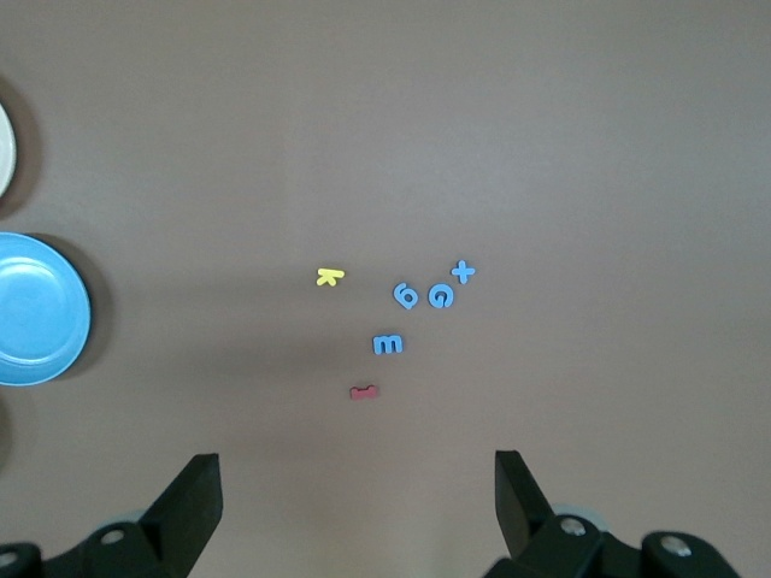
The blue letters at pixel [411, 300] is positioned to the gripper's right.
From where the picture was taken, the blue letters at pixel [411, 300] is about 603 millimetres away.
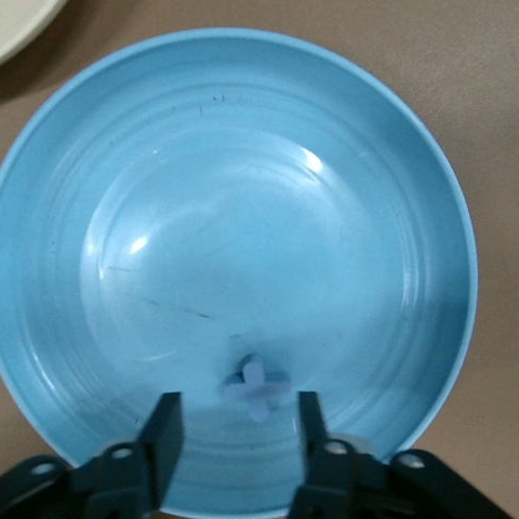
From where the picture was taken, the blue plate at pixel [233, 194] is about 180 millimetres away.
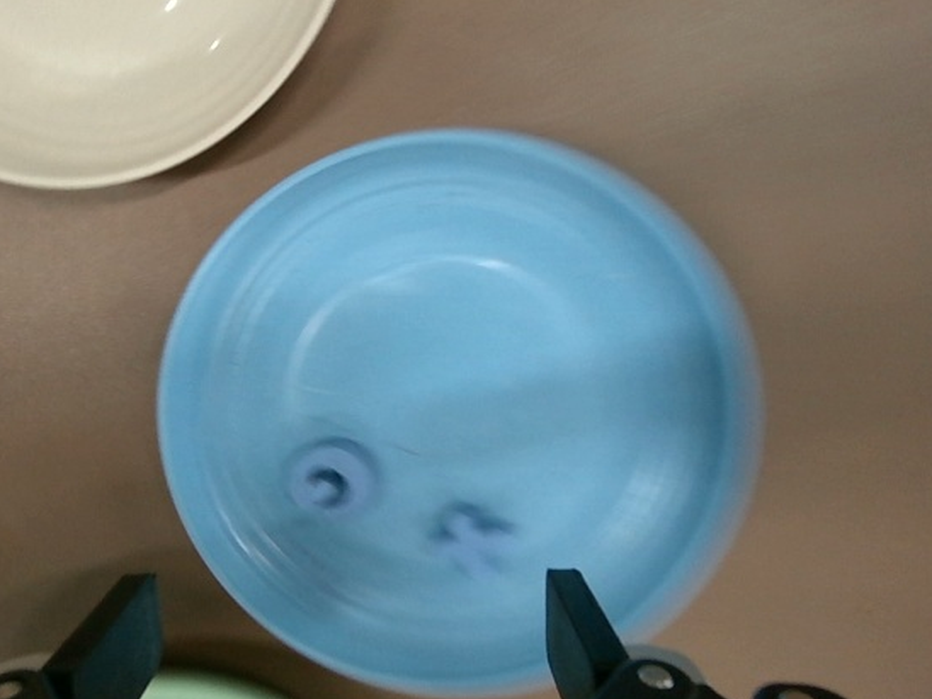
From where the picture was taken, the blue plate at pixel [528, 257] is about 226 millimetres away.
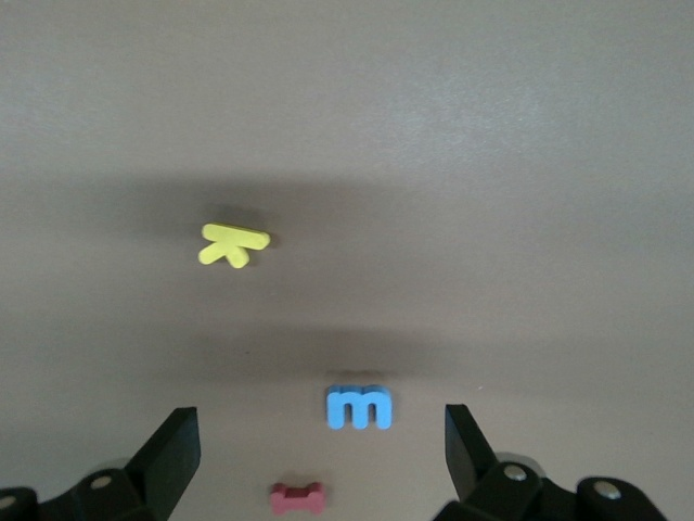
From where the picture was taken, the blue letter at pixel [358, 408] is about 238 millimetres away.
